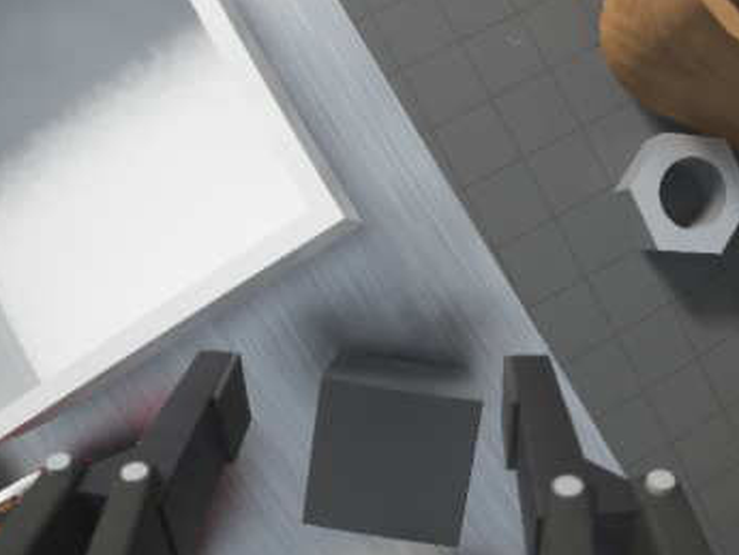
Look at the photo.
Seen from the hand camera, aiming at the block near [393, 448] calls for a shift down.
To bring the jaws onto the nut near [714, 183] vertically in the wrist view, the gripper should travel 0.6 inches up.
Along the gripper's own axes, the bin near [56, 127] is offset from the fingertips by 5.0 inches to the left, 1.4 inches up and 4.1 inches forward.
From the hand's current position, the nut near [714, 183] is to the right.
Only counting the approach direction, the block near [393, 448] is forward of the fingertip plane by 1.2 inches.
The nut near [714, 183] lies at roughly 9.3 inches from the camera.
